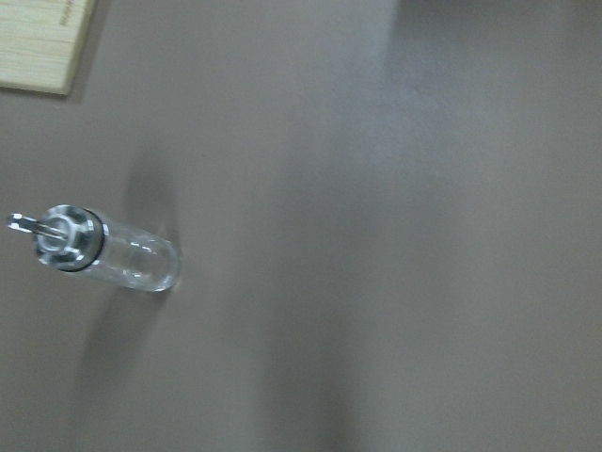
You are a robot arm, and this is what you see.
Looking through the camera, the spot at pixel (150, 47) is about 57.0 cm away.
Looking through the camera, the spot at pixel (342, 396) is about 45.5 cm away.
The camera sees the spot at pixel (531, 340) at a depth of 44.3 cm.
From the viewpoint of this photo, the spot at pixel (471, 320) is 45.4 cm away.
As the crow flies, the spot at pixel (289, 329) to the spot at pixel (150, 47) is 40.4 cm.
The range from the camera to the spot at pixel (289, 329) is 47.6 cm.
